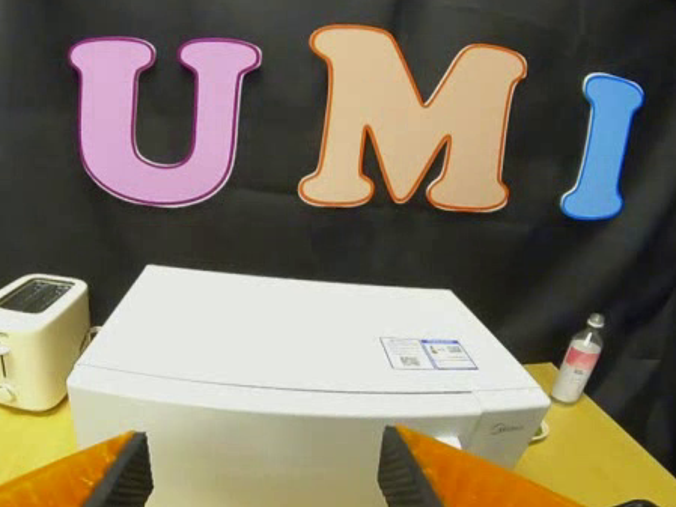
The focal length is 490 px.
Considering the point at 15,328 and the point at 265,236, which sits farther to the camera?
the point at 265,236

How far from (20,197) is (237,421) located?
0.601 meters

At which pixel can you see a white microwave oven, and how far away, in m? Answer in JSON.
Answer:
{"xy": [285, 411], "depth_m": 0.318}

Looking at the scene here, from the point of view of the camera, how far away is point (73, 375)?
300mm

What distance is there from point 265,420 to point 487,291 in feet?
1.818

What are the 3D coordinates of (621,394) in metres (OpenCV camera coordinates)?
(0.635, 0.356, 0.889)

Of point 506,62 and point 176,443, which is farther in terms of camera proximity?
point 506,62

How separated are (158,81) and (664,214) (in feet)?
2.989

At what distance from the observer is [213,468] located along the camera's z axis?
0.331 meters

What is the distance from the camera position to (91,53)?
61.6cm

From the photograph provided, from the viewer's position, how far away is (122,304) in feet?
1.365

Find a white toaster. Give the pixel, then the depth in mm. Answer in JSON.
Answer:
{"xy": [29, 339], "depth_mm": 496}

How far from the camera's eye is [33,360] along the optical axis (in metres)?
0.507

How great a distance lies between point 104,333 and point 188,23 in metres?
0.540

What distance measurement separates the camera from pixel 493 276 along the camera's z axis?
2.540 feet

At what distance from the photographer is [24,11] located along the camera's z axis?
0.570 meters

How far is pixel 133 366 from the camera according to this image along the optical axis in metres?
0.325

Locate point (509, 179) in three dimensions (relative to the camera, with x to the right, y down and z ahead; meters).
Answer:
(0.279, -0.129, 0.731)

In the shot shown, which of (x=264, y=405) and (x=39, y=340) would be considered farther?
(x=39, y=340)
